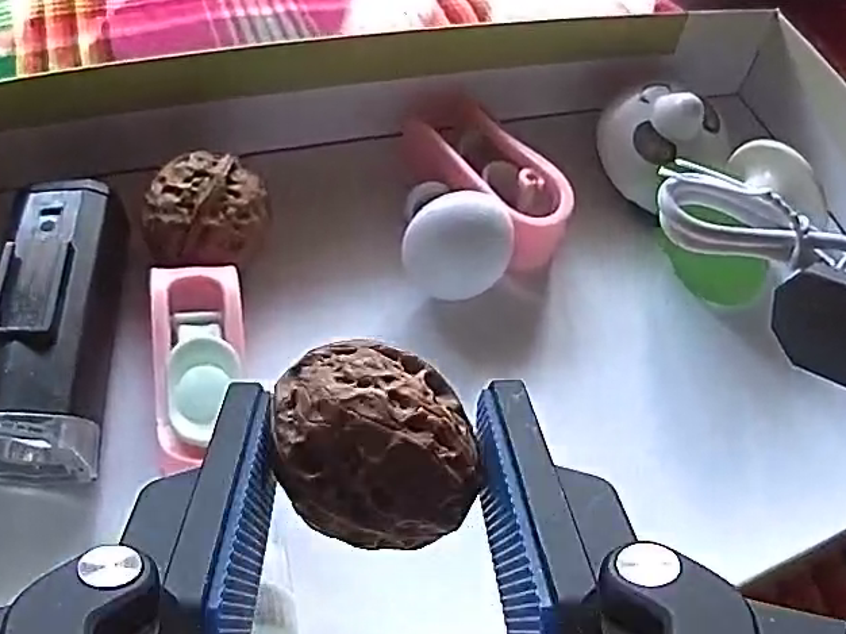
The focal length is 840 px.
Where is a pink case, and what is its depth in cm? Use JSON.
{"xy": [430, 157], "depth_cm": 20.5}
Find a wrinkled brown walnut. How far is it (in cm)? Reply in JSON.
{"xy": [377, 456], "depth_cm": 10.1}
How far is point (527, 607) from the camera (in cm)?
7.8
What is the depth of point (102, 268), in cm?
16.6
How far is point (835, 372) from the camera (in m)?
0.122
